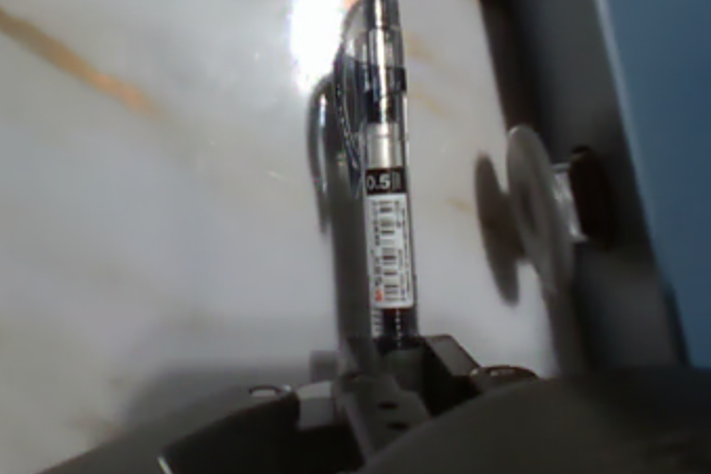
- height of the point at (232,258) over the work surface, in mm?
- 0 mm
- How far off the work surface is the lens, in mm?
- 264 mm
